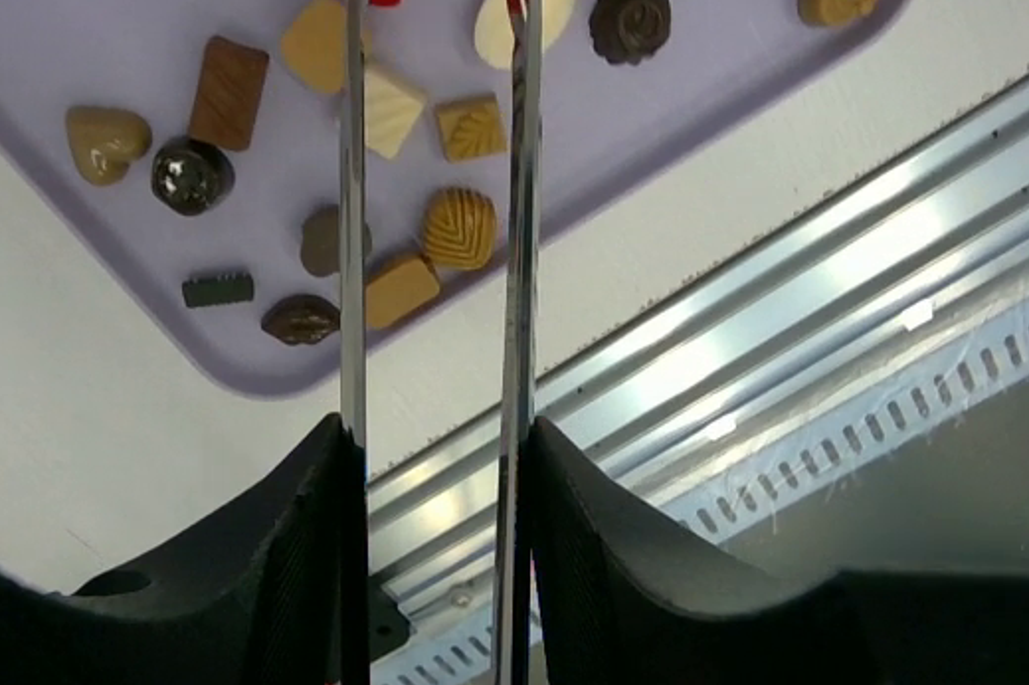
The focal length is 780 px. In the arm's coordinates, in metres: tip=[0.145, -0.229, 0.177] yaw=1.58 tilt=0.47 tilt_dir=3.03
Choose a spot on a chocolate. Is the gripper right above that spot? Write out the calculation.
Chocolate: pixel (456, 226)
Spot straight below the gripper: (414, 222)
Gap right in the image ~ 0.015 m
Gap up in the image ~ 0.003 m
Image right, in the arm's axes = (cos(yaw), sin(yaw)) = (cos(1.58), sin(1.58)) = (-0.009, 1.000)
Image up, in the arm's axes = (-sin(yaw), cos(yaw)) = (-1.000, -0.009)
Move = gap right * image right + gap up * image up = 0.015 * (-0.009, 1.000) + 0.003 * (-1.000, -0.009) = (-0.003, 0.015) m
Goal = tip + move = (0.145, -0.229) + (-0.003, 0.015) = (0.142, -0.214) m
Length of the move = sqrt((-0.003)**2 + 0.015**2) = 0.015 m
Lined up (within 0.02 m)? 0.015 < 0.02, so yes
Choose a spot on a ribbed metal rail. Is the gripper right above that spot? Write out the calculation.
Ribbed metal rail: pixel (768, 359)
Spot straight below the gripper: (414, 222)
Gap right in the image ~ 0.153 m
Gap up in the image ~ -0.064 m
Image right, in the arm's axes = (cos(yaw), sin(yaw)) = (cos(1.58), sin(1.58)) = (-0.009, 1.000)
Image up, in the arm's axes = (-sin(yaw), cos(yaw)) = (-1.000, -0.009)
Move = gap right * image right + gap up * image up = 0.153 * (-0.009, 1.000) + (-0.064) * (-1.000, -0.009) = (0.063, 0.154) m
Goal = tip + move = (0.145, -0.229) + (0.063, 0.154) = (0.208, -0.075) m
Length of the move = sqrt(0.063**2 + 0.154**2) = 0.166 m
Lined up (within 0.02 m)? 0.166 >= 0.02, so no
